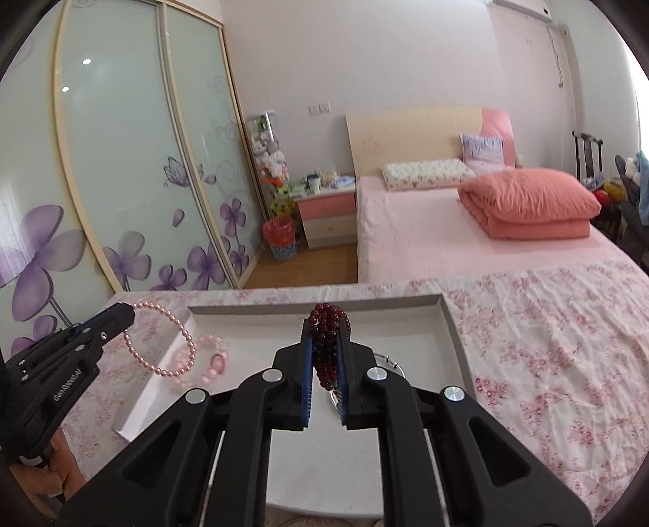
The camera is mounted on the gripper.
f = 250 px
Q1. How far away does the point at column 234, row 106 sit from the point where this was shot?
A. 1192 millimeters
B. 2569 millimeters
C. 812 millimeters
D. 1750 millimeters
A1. D

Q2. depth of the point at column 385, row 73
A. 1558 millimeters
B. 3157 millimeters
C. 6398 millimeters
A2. A

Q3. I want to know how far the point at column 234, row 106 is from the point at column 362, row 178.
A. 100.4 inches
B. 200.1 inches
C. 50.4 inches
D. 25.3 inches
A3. C

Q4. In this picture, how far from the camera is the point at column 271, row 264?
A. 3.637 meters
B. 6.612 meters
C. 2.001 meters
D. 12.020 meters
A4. C

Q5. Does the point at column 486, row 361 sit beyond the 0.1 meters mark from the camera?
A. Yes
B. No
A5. A

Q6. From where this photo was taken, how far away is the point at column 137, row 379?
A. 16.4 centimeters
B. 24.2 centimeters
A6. B

